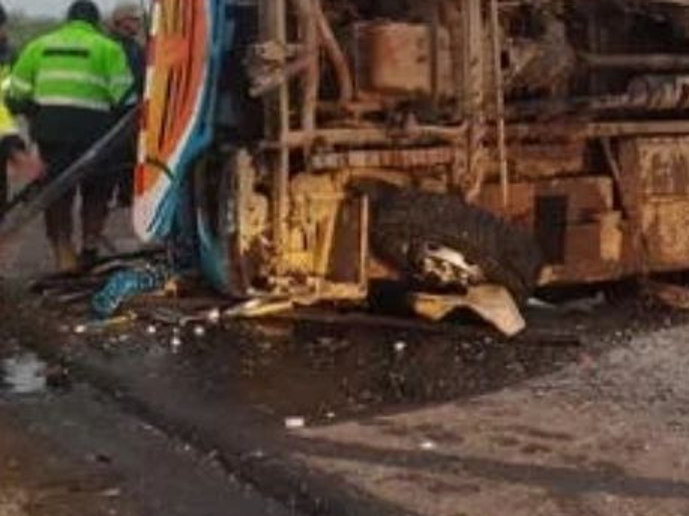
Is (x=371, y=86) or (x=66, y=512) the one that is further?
(x=371, y=86)

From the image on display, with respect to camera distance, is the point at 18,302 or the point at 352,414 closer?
the point at 352,414

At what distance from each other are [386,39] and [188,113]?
41.3 inches

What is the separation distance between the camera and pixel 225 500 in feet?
14.7

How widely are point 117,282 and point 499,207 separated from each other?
203 centimetres

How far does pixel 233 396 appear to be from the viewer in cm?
569

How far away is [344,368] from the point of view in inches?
241

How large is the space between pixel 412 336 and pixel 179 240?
1.54 m

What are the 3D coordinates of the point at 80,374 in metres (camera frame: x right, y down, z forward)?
(-1.10, 0.49, 6.23)

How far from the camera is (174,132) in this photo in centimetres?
700

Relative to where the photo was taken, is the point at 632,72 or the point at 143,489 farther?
the point at 632,72

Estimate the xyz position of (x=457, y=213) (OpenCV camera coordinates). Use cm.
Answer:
(53, -21, 653)

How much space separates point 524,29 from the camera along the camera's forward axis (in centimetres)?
714

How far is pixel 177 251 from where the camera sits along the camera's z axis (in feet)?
24.8

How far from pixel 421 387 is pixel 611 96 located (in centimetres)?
238

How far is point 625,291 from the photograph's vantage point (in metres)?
7.57

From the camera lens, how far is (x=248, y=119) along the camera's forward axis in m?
6.76

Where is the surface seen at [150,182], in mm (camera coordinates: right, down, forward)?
(-948, -383, 7158)

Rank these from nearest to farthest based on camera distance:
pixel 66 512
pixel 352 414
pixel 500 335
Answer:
1. pixel 66 512
2. pixel 352 414
3. pixel 500 335

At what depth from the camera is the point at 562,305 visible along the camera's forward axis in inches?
287

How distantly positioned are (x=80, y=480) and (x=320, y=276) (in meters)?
2.23

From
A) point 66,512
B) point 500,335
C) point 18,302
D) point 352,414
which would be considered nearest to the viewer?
point 66,512

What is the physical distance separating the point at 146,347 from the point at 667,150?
9.22 feet
